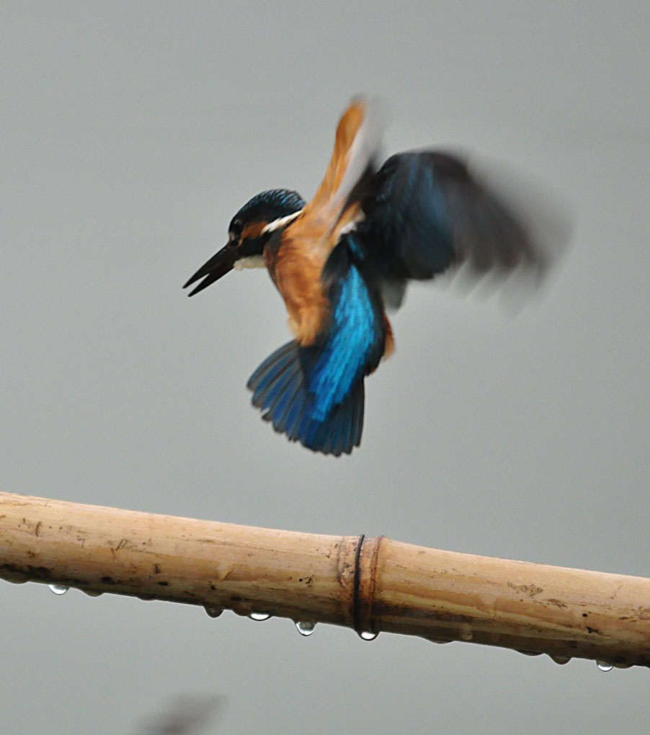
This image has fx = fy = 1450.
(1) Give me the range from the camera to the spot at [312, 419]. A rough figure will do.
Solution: 0.58 m
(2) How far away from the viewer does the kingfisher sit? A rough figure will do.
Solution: 0.57 m
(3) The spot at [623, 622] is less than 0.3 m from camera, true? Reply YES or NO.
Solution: NO
